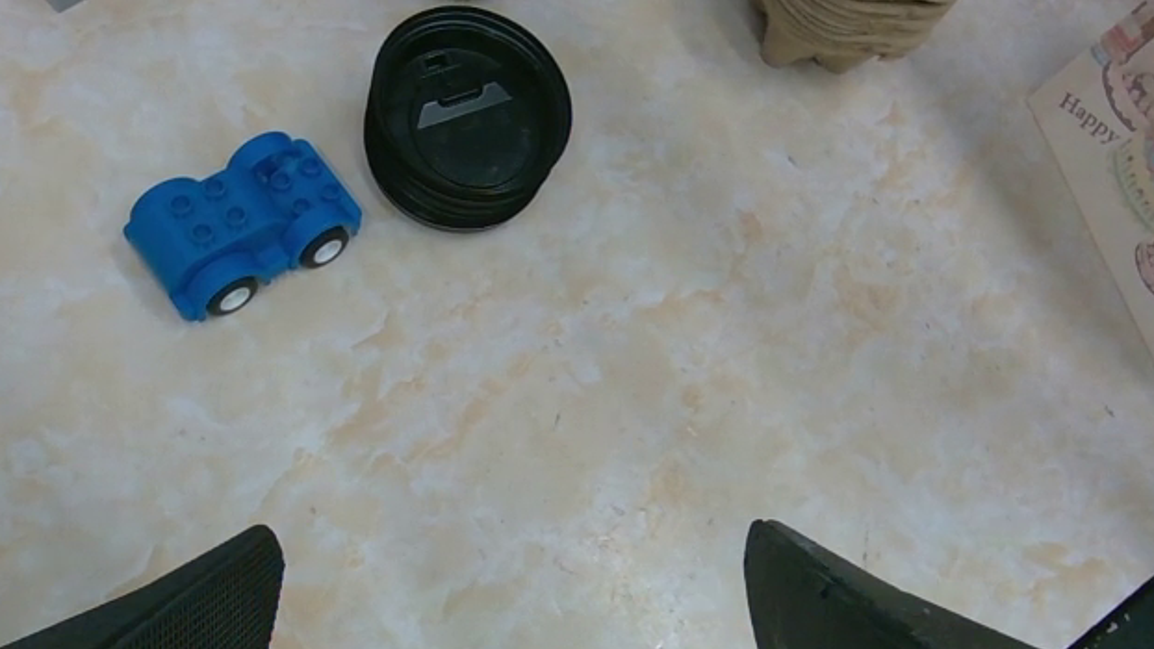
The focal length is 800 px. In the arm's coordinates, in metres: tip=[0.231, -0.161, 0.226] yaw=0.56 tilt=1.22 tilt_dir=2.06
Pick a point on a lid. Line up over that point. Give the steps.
Lid: pixel (468, 93)
Spot straight below the gripper: (414, 643)
Offset right in the picture ≈ 0.009 m
Offset up in the picture ≈ 0.244 m
Picture right, in the arm's axes = (cos(yaw), sin(yaw)) = (cos(0.56), sin(0.56)) = (0.847, 0.531)
Picture up, in the arm's axes = (-sin(yaw), cos(yaw)) = (-0.531, 0.847)
Move = offset right × picture right + offset up × picture up = 0.009 × (0.847, 0.531) + 0.244 × (-0.531, 0.847) = (-0.122, 0.211) m
New position = tip + move = (0.231, -0.161) + (-0.122, 0.211) = (0.109, 0.050) m
Length of the move = √((-0.122)² + 0.211²) = 0.244 m
Lined up already (within 0.02 m)? 0.244 ≥ 0.02, so no
